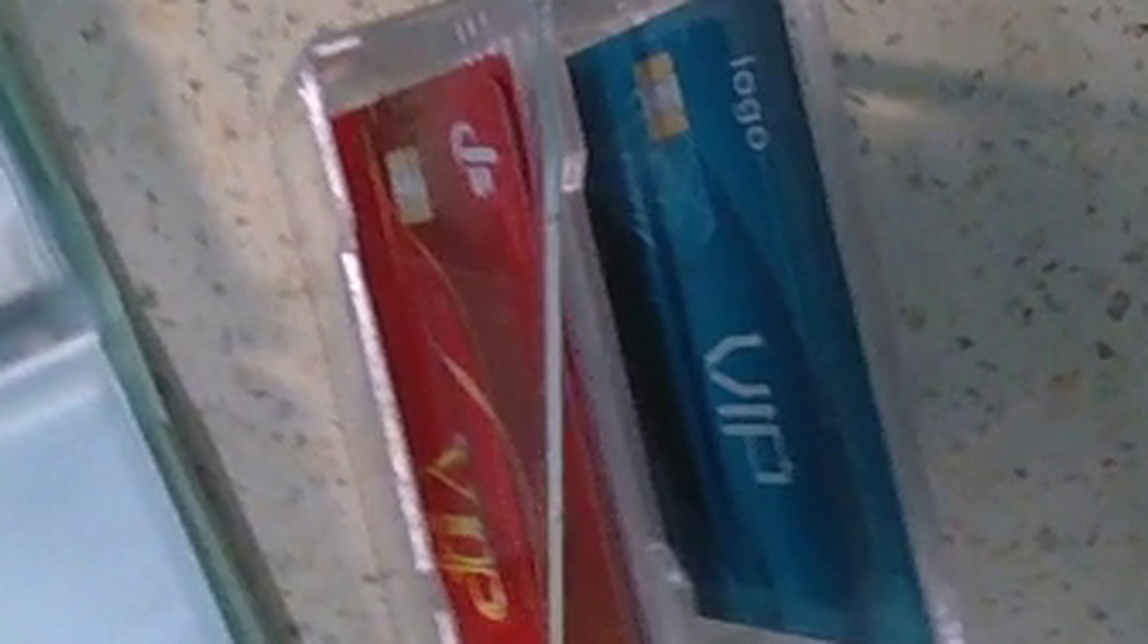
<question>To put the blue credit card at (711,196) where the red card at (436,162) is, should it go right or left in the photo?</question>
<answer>Left.</answer>
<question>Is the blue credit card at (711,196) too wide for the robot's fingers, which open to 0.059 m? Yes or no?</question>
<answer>No.</answer>
